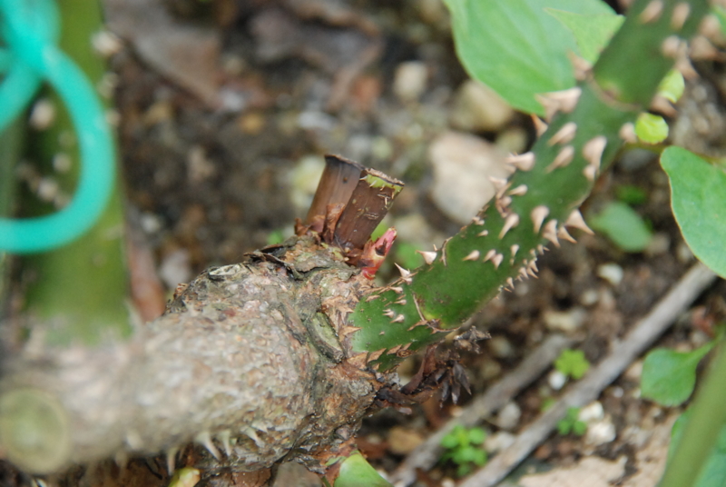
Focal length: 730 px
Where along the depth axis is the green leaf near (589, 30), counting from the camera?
about 12.0 cm
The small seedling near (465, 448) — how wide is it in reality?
about 1.1 cm
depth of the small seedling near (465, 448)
about 16.2 cm
